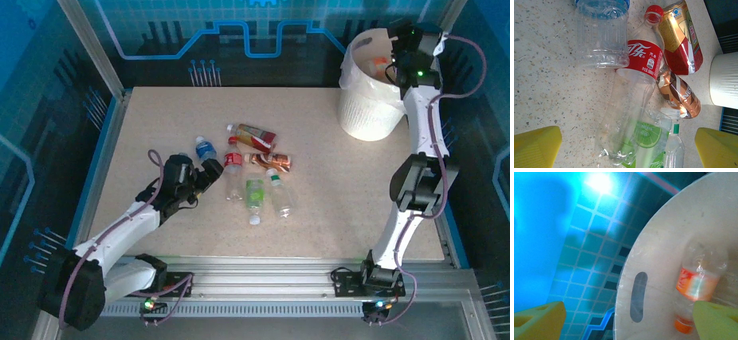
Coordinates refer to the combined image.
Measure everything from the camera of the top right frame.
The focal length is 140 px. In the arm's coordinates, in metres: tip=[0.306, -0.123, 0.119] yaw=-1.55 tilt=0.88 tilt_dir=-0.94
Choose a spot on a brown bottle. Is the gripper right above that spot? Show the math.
Brown bottle: pixel (678, 92)
Where the gripper would land: (568, 110)
Offset right in the picture ≈ 0.191 m
Offset up in the picture ≈ 0.015 m
Picture right, in the arm's axes = (cos(yaw), sin(yaw)) = (cos(-1.55), sin(-1.55)) = (0.021, -1.000)
Picture up, in the arm's axes = (-sin(yaw), cos(yaw)) = (1.000, 0.021)
Move = offset right × picture right + offset up × picture up = 0.191 × (0.021, -1.000) + 0.015 × (1.000, 0.021) = (0.019, -0.191) m
New position = tip + move = (0.306, -0.123) + (0.019, -0.191) = (0.325, -0.314) m
Length of the move = √(0.019² + (-0.191)²) = 0.192 m
Lined up (within 0.02 m)? 0.192 ≥ 0.02, so no
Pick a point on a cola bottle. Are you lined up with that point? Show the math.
Cola bottle: pixel (633, 87)
Where the gripper would land: (568, 110)
Offset right in the picture ≈ 0.070 m
Offset up in the picture ≈ 0.029 m
Picture right, in the arm's axes = (cos(yaw), sin(yaw)) = (cos(-1.55), sin(-1.55)) = (0.021, -1.000)
Picture up, in the arm's axes = (-sin(yaw), cos(yaw)) = (1.000, 0.021)
Move = offset right × picture right + offset up × picture up = 0.070 × (0.021, -1.000) + 0.029 × (1.000, 0.021) = (0.030, -0.069) m
New position = tip + move = (0.306, -0.123) + (0.030, -0.069) = (0.336, -0.192) m
Length of the move = √(0.030² + (-0.069)²) = 0.075 m
Lined up (within 0.02 m)? 0.075 ≥ 0.02, so no
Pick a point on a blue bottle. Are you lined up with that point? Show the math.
Blue bottle: pixel (601, 35)
Where the gripper would land: (568, 110)
Offset right in the picture ≈ 0.018 m
Offset up in the picture ≈ 0.087 m
Picture right, in the arm's axes = (cos(yaw), sin(yaw)) = (cos(-1.55), sin(-1.55)) = (0.021, -1.000)
Picture up, in the arm's axes = (-sin(yaw), cos(yaw)) = (1.000, 0.021)
Move = offset right × picture right + offset up × picture up = 0.018 × (0.021, -1.000) + 0.087 × (1.000, 0.021) = (0.087, -0.016) m
New position = tip + move = (0.306, -0.123) + (0.087, -0.016) = (0.393, -0.139) m
Length of the move = √(0.087² + (-0.016)²) = 0.088 m
Lined up (within 0.02 m)? 0.088 ≥ 0.02, so no
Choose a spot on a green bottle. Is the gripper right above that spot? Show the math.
Green bottle: pixel (648, 140)
Where the gripper would land: (568, 110)
Offset right in the picture ≈ 0.102 m
Offset up in the picture ≈ -0.052 m
Picture right, in the arm's axes = (cos(yaw), sin(yaw)) = (cos(-1.55), sin(-1.55)) = (0.021, -1.000)
Picture up, in the arm's axes = (-sin(yaw), cos(yaw)) = (1.000, 0.021)
Move = offset right × picture right + offset up × picture up = 0.102 × (0.021, -1.000) + (-0.052) × (1.000, 0.021) = (-0.050, -0.103) m
New position = tip + move = (0.306, -0.123) + (-0.050, -0.103) = (0.256, -0.226) m
Length of the move = √((-0.050)² + (-0.103)²) = 0.114 m
Lined up (within 0.02 m)? 0.114 ≥ 0.02, so no
